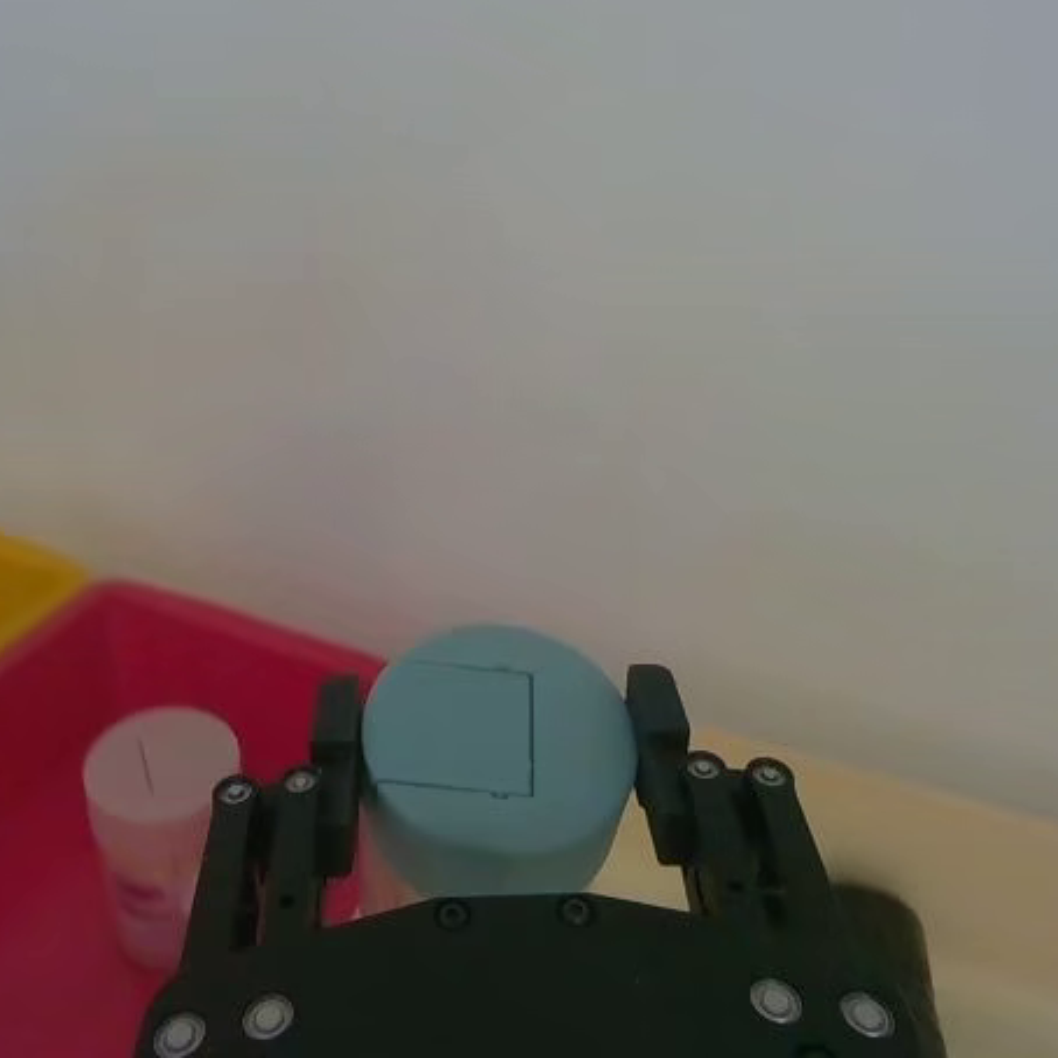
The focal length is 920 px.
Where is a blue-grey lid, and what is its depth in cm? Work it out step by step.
Position in the image: (495, 730)
Opposite edges: (367, 759), (635, 759)
Size in the image = 635 - 367 = 268 px
True size ≈ 4.5 cm
Distance = focal length · true size / size in the image = 920 · 4.5 / 268 = 15.4 cm
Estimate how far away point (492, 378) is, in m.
0.38
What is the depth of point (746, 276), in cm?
33.5
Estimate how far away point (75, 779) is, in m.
0.39
